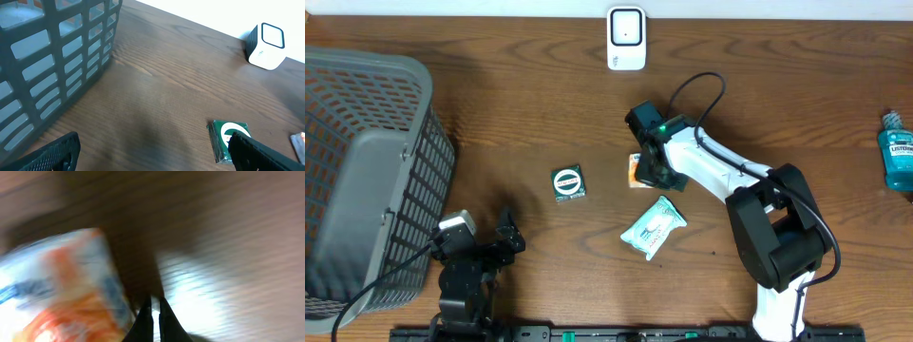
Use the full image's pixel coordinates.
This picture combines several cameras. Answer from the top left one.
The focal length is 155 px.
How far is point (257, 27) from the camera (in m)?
0.466
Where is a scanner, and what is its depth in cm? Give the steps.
Position in the image: (266, 45)
Edge pixels: (264, 22), (264, 69)
Span in pixels = 69 - 22 = 47 px
Physical span ≈ 14.0 cm
Distance from the camera = focal length · physical span / span in pixels = 155 · 14.0 / 47 = 46.2 cm
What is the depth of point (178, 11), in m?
0.555
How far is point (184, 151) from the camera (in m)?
0.233
